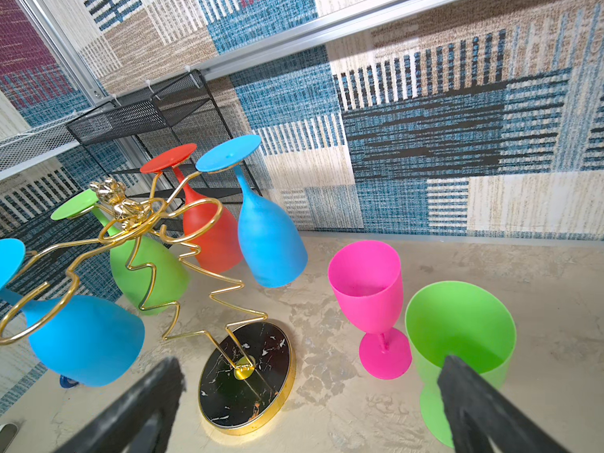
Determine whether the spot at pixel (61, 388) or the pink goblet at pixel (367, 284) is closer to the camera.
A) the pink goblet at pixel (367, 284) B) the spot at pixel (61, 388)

A

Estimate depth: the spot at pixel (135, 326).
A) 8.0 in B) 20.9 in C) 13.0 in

C

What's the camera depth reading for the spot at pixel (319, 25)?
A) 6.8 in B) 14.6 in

B

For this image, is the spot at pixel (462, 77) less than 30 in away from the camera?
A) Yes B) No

A

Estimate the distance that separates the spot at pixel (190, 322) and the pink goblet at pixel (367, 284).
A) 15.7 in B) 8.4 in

A

